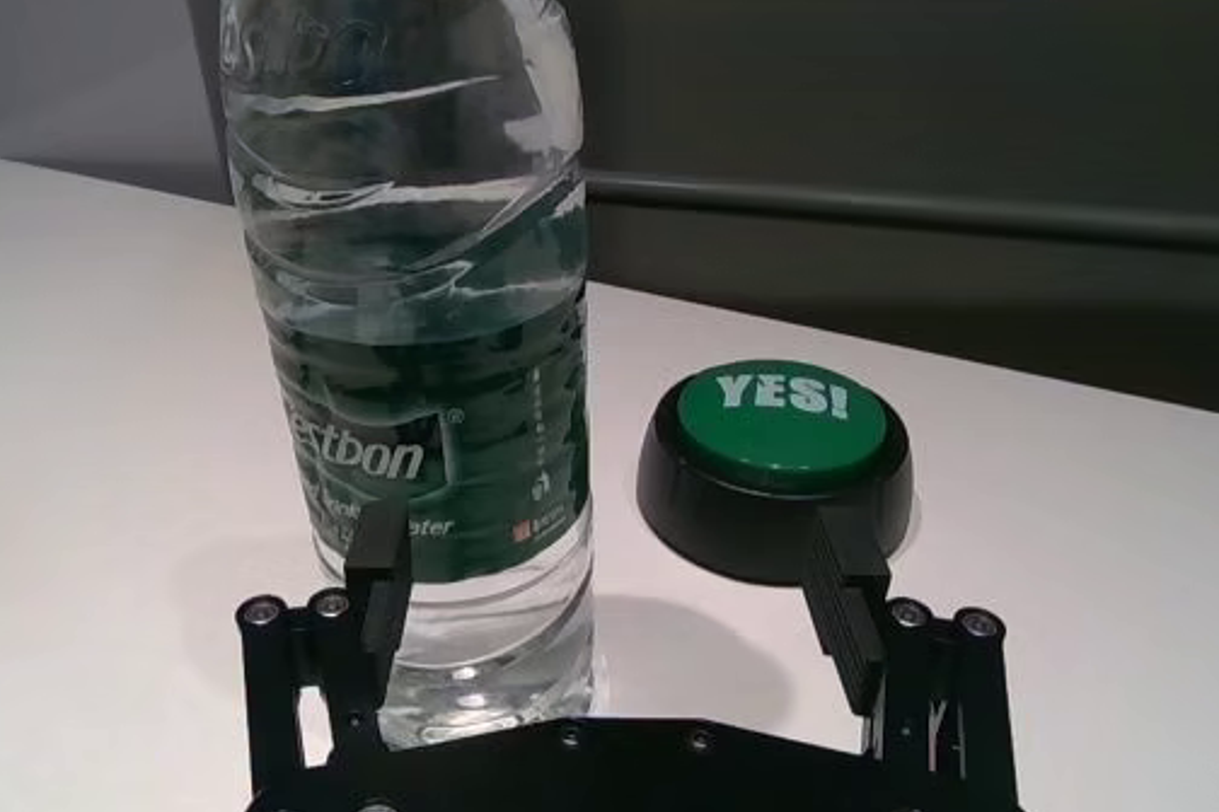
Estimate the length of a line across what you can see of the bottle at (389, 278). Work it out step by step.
True span ≈ 5.7 cm
Edges: (260, 290), (583, 262)
Apparent span = sqrt((583 - 260)^2 + (290 - 262)^2) = 324 px
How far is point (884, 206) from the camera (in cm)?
64.4
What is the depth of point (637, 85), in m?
0.859
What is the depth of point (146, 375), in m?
0.404
